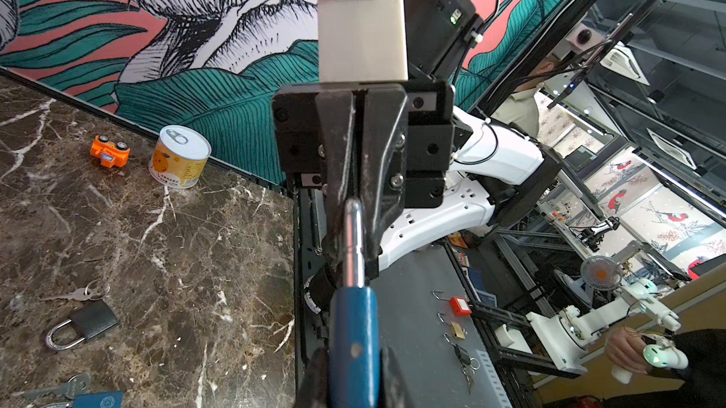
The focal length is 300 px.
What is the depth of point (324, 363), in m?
0.08
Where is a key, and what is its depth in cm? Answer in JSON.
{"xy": [76, 385], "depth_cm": 27.1}
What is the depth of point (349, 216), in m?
0.10
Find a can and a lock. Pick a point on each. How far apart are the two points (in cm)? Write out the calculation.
Can: pixel (183, 148), depth ~ 46.4 cm
Lock: pixel (94, 319), depth ~ 30.0 cm
Gap in the image plane ~ 18.2 cm
Depth gap = 46.4 - 30.0 = 16.4 cm
Distance = sqrt(gap in the image plane**2 + depth gap**2) = sqrt(18.2**2 + 16.4**2) = 24.5 cm
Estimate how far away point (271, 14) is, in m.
0.52
